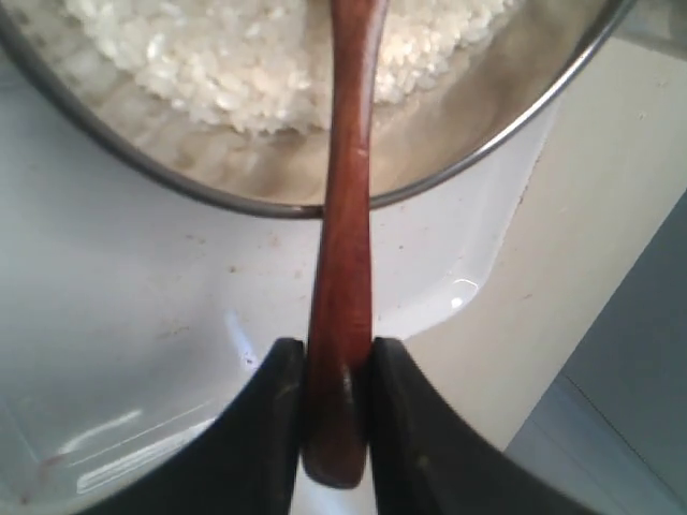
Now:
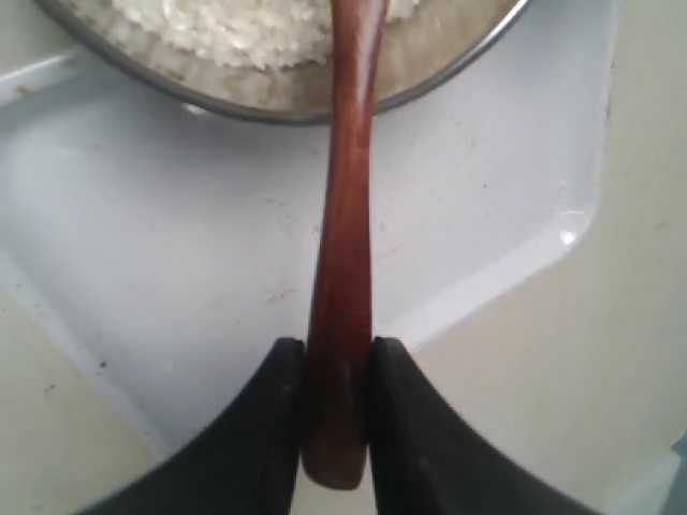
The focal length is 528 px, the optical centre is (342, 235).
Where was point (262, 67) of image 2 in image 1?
[240, 129]
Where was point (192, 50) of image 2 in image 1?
[167, 99]
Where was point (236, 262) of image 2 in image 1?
[134, 295]
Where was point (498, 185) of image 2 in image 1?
[412, 248]
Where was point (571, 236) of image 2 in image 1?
[459, 301]
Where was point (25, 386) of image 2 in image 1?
out of view
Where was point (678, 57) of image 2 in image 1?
[582, 160]
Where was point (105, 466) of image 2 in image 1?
out of view
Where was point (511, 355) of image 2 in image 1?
hidden
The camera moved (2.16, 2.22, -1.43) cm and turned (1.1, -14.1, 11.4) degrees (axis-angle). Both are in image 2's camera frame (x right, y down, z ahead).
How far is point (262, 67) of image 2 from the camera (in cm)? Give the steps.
In image 1: (240, 129)
Lens distortion: small
With the camera's turn undone = (240, 129) rotated by (-1.1, 14.1, -11.4) degrees = (353, 151)
Parallax in x = 353 - 262 = 91 px
Pixels from centre = 353 - 342 = 11 px
Depth = (focal length × move right - pixels from centre × move ahead) / parallax = (528 × 2.16 - 11 × (-1.43)) / 91 = (1140.48 - (-15.73)) / 91 = 1156.21 / 91 = 12.7 cm
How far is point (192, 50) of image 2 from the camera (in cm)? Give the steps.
In image 1: (167, 99)
Lens distortion: small
With the camera's turn undone = (167, 99) rotated by (-1.1, 14.1, -11.4) degrees = (282, 139)
Parallax in x = 282 - 192 = 90 px
Pixels from centre = 282 - 342 = -60 px
Depth = (focal length × move right - pixels from centre × move ahead) / parallax = (528 × 2.16 - (-60) × (-1.43)) / 90 = (1140.48 - 85.8) / 90 = 1054.68 / 90 = 11.7 cm
